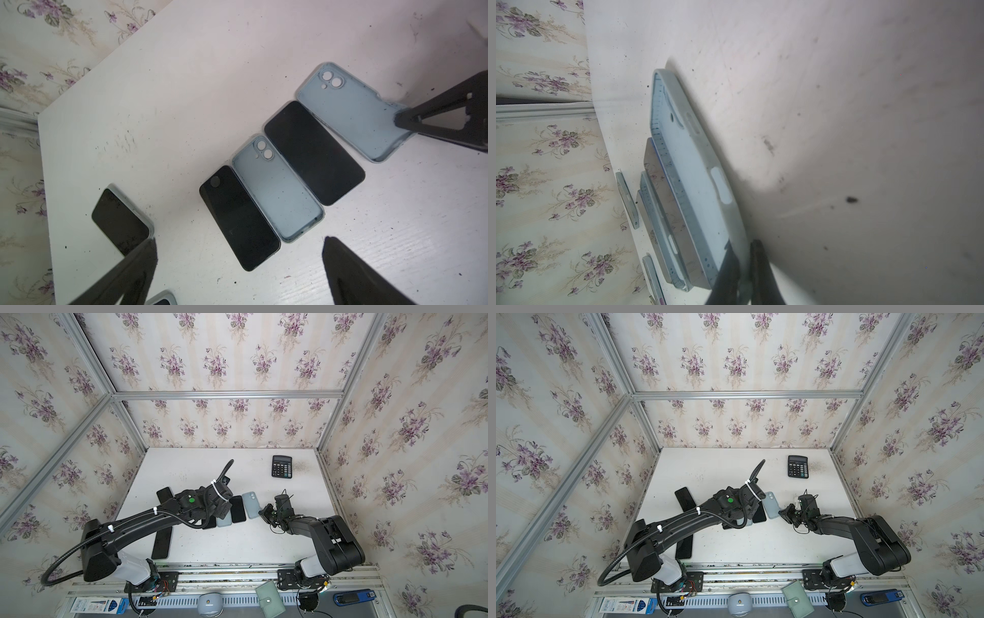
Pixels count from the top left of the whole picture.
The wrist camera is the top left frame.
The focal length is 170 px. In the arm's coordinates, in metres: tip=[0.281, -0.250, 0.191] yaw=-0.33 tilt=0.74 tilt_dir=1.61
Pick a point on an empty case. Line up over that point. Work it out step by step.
Empty case: at (354, 113)
Spot straight below the gripper: (276, 211)
Offset right in the image ≈ 0.122 m
Offset up in the image ≈ 0.133 m
Image right, in the arm's axes = (cos(yaw), sin(yaw)) = (cos(-0.33), sin(-0.33)) = (0.946, -0.324)
Image up, in the arm's axes = (-sin(yaw), cos(yaw)) = (0.324, 0.946)
Move = offset right * image right + offset up * image up = 0.122 * (0.946, -0.324) + 0.133 * (0.324, 0.946) = (0.159, 0.086) m
Goal = tip + move = (0.281, -0.250) + (0.159, 0.086) = (0.440, -0.164) m
Length of the move = sqrt(0.159^2 + 0.086^2) = 0.181 m
Lined up before the move (within 0.02 m)? 0.181 >= 0.02, so no
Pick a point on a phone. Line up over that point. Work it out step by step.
Phone: at (314, 153)
Spot straight below the gripper: (276, 211)
Offset right in the image ≈ 0.061 m
Offset up in the image ≈ 0.079 m
Image right, in the arm's axes = (cos(yaw), sin(yaw)) = (cos(-0.33), sin(-0.33)) = (0.946, -0.324)
Image up, in the arm's axes = (-sin(yaw), cos(yaw)) = (0.324, 0.946)
Move = offset right * image right + offset up * image up = 0.061 * (0.946, -0.324) + 0.079 * (0.324, 0.946) = (0.083, 0.055) m
Goal = tip + move = (0.281, -0.250) + (0.083, 0.055) = (0.364, -0.195) m
Length of the move = sqrt(0.083^2 + 0.055^2) = 0.100 m
Lined up before the move (within 0.02 m)? 0.100 >= 0.02, so no
